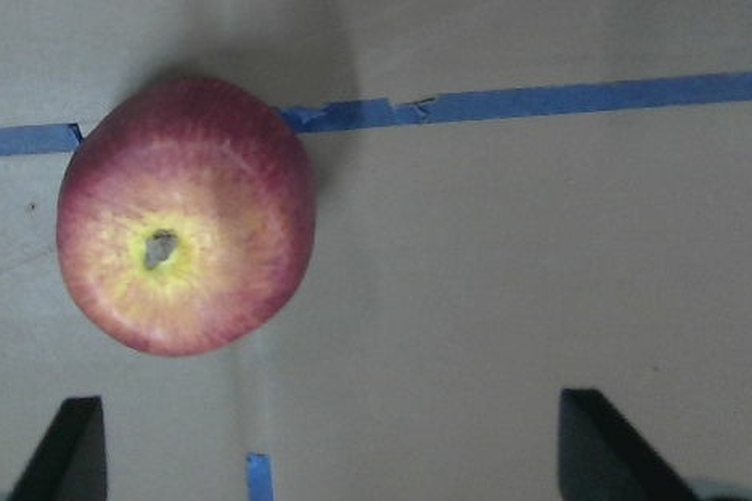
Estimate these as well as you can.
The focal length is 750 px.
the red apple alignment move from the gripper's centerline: left 33 mm, up 40 mm
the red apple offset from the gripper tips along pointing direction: 33 mm
